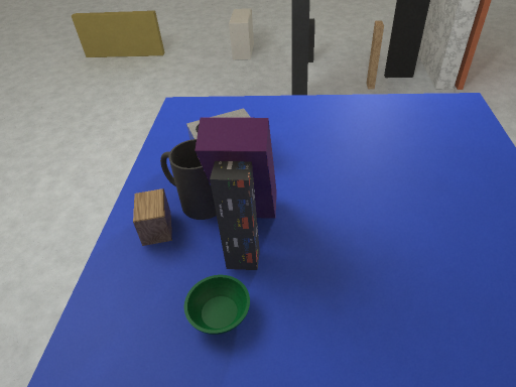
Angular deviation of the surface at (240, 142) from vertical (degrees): 68
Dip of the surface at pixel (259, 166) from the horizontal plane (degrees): 68
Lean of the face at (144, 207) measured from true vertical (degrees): 90
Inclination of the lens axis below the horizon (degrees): 43
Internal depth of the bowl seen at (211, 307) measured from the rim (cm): 2.3
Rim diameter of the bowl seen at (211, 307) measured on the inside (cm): 7.5
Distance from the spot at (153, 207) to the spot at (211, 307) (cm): 17.6
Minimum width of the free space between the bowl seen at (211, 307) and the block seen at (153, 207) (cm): 11.1
